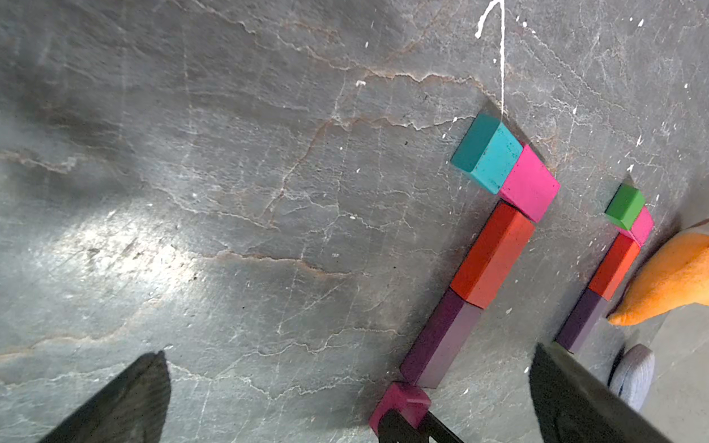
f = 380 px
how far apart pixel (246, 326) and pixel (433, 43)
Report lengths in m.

0.140 m.

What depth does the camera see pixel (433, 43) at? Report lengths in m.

0.158 m.

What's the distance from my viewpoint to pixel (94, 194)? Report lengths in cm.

11.5 cm.

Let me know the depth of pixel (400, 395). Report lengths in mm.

249 mm.

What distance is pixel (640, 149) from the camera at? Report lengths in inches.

13.1 in.

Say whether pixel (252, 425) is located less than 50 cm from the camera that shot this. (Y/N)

Y.

